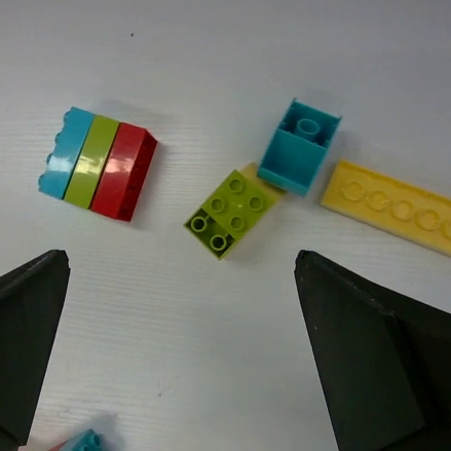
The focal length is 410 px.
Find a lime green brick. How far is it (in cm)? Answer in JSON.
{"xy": [87, 171], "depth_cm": 27.0}
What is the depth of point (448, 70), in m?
0.262
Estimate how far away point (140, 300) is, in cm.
28.5
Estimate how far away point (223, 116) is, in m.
0.288
